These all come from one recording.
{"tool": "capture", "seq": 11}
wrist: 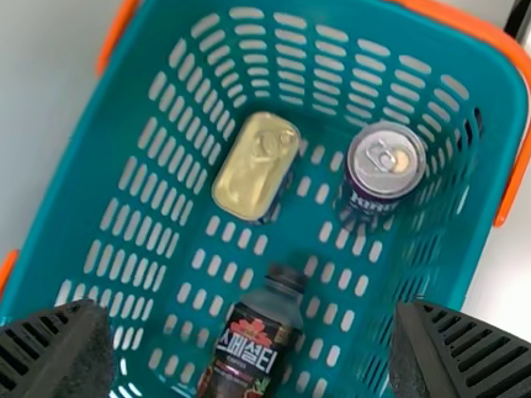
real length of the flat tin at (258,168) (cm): 10.3
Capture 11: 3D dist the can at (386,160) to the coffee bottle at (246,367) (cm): 20.4
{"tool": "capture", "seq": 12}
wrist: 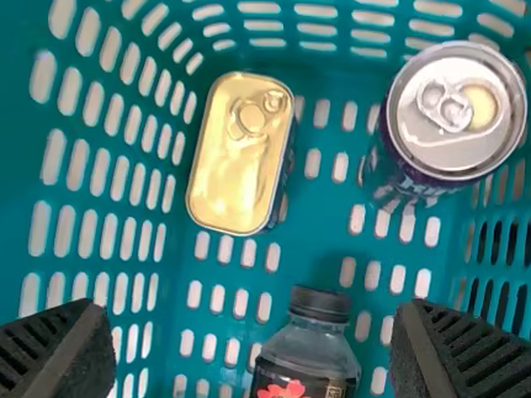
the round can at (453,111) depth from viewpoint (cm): 19.0
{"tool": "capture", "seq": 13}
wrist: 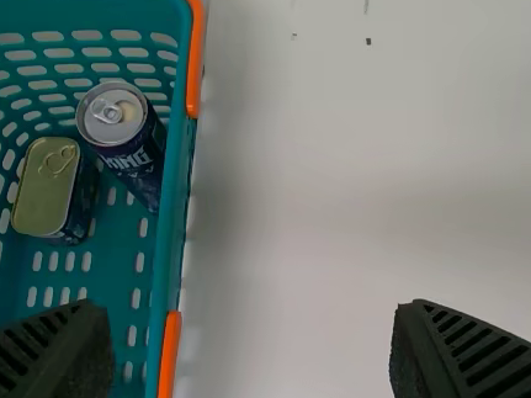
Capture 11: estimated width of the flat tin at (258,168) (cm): 5.8
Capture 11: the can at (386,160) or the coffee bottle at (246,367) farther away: coffee bottle
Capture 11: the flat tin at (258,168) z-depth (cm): 44.7
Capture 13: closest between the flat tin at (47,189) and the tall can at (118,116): tall can
